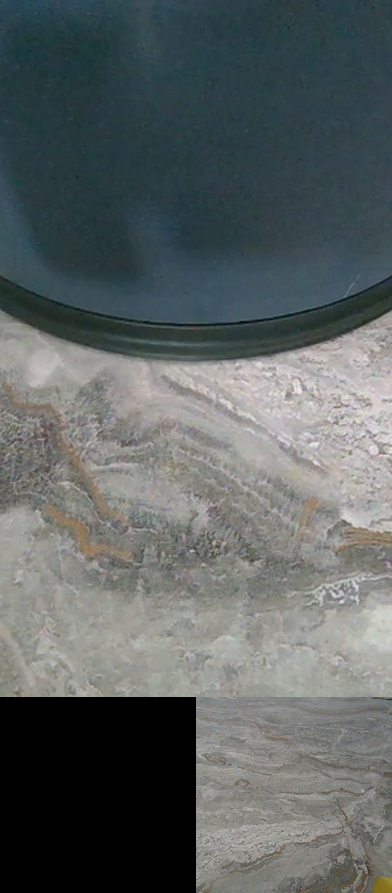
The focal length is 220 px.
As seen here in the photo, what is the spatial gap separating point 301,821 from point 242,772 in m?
0.087

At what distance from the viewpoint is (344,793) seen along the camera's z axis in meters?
0.228

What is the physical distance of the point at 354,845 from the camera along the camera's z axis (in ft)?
0.614

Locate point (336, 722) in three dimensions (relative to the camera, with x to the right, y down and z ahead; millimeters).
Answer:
(59, -104, 326)

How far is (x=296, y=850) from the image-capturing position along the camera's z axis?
177mm

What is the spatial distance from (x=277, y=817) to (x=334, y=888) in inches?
2.97

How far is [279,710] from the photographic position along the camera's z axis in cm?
33.6

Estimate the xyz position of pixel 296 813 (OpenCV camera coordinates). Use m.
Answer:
(0.001, 0.017, 0.203)

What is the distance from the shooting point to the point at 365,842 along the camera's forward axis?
191 mm

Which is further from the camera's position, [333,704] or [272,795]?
[333,704]

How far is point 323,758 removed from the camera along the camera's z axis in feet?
0.869

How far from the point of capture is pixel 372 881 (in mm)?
167

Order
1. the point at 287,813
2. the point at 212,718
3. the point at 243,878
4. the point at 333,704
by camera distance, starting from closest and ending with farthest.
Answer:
the point at 243,878, the point at 287,813, the point at 212,718, the point at 333,704

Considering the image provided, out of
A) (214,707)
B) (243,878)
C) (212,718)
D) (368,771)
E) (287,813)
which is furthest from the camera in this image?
(214,707)

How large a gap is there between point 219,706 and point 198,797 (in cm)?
18.9

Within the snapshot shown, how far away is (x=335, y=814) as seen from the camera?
0.208 metres

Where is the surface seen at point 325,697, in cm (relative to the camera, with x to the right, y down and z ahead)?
(5.2, -16.2, 37.9)

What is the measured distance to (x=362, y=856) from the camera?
181mm

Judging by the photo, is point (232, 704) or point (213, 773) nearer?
point (213, 773)

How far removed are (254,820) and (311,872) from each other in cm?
6.7

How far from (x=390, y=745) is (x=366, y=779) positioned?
82mm

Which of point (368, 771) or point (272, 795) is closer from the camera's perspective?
point (272, 795)

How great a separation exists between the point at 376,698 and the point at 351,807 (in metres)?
0.260
